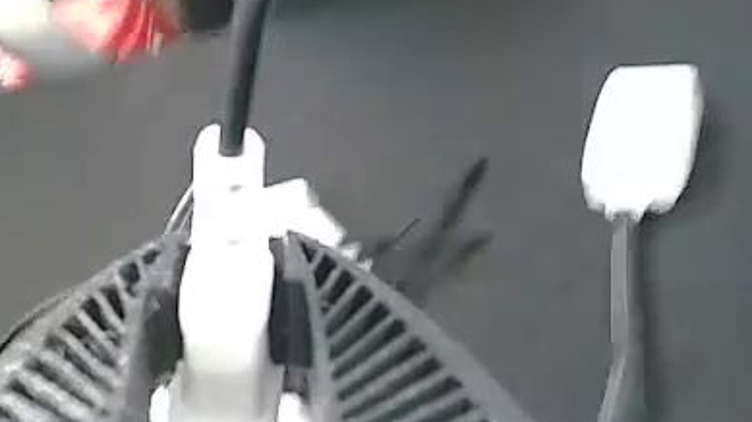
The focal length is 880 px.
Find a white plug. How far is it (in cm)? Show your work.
Position in the image: (648, 107)
Endpoints: (588, 129), (694, 150)
Apparent size = √((694 - 588)² + (150 - 129)²) = 108 px
Actual size ≈ 3.6 cm
Distance = focal length × actual size / apparent size = 880 × 3.6 / 108 = 29.3 cm
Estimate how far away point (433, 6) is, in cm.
46.4
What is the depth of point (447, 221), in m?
0.331
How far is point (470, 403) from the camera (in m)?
0.093
